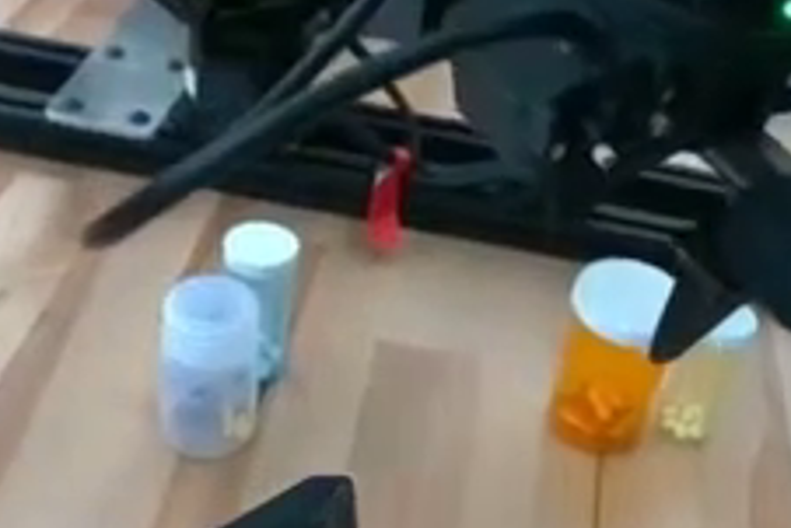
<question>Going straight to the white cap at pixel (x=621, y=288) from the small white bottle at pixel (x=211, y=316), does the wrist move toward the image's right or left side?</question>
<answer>right</answer>
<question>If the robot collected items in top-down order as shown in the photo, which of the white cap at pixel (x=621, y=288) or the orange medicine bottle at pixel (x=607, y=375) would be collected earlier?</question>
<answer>the white cap</answer>
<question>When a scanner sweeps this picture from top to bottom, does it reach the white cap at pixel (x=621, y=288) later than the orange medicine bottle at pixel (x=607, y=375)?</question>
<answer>no</answer>
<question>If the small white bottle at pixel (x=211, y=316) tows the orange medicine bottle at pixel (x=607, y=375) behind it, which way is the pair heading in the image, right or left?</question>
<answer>left</answer>
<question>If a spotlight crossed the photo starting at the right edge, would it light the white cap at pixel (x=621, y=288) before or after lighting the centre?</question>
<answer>before</answer>
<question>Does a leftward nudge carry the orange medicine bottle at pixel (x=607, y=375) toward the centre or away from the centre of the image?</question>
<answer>toward the centre</answer>
